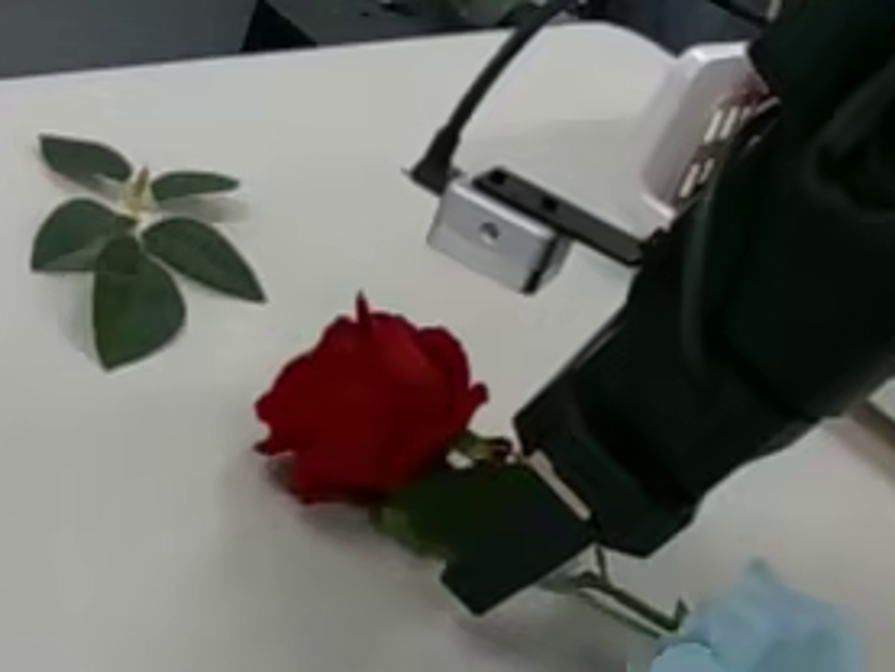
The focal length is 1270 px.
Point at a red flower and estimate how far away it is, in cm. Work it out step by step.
Pixel: (369, 405)
Opposite edges: (289, 481), (447, 333)
Span in pixels = sqrt((447 - 289)^2 + (481 - 333)^2) = 216 px
Physical span: about 7.9 cm
Depth = focal length * physical span / span in pixels = 1270 * 7.9 / 216 = 46.4 cm
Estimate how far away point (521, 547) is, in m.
0.420
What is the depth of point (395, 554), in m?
0.470
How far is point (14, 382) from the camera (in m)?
0.449
